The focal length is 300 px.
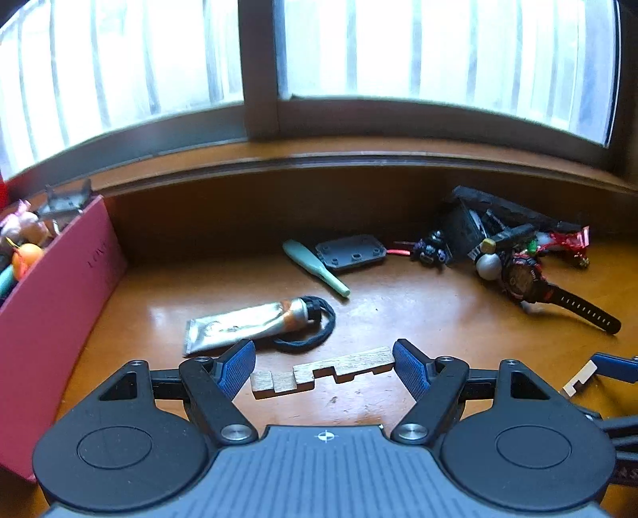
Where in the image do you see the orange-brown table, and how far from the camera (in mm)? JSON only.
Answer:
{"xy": [418, 315], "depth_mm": 244}

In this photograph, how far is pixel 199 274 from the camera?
0.291 metres

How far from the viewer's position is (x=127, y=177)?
0.280m

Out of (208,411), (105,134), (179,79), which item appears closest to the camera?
(208,411)

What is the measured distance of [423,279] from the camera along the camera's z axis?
0.917 ft

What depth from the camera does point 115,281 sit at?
0.896 feet

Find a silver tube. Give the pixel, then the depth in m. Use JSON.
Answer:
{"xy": [247, 326], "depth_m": 0.224}

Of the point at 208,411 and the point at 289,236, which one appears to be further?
the point at 289,236

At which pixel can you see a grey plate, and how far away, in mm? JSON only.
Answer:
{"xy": [350, 252], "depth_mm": 303}

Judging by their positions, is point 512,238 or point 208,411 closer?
point 208,411

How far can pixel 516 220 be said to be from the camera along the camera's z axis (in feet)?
0.989

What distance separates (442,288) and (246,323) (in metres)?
0.180

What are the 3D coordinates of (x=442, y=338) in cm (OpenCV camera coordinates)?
(9.3, 5.3, 22.3)

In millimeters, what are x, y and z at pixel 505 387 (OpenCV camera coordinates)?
(54, 35, 74)

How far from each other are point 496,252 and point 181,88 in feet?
1.758

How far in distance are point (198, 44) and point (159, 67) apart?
8.2cm

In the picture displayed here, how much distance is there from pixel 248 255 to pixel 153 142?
24.8 cm

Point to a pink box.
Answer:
(52,319)

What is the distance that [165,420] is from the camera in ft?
0.195

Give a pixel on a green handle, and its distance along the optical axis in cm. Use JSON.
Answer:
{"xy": [314, 267], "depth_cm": 28.1}

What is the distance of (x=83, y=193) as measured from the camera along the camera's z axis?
0.232 m

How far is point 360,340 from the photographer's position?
0.225 metres
